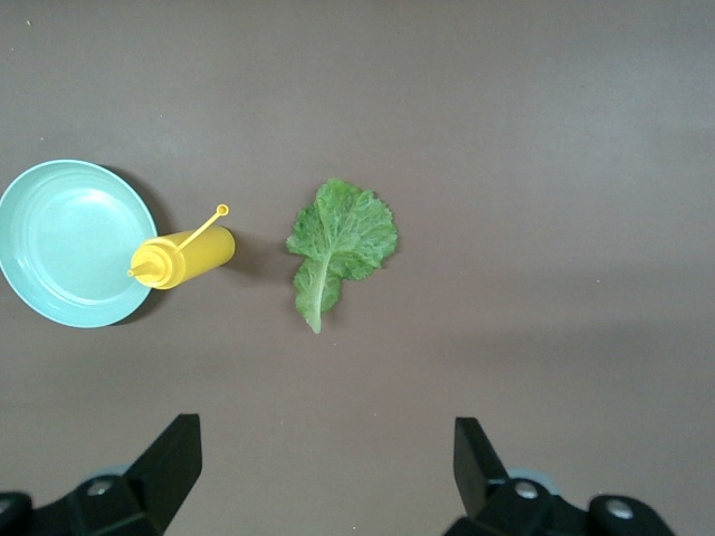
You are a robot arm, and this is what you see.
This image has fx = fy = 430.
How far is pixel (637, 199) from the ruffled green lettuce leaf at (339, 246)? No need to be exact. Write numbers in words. Three hundred forty-five millimetres
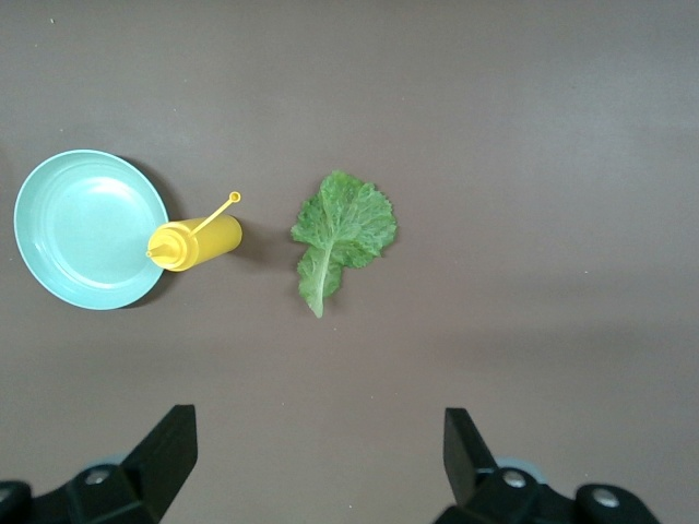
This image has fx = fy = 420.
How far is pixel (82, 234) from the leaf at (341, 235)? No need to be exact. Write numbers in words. Three hundred thirty-five millimetres
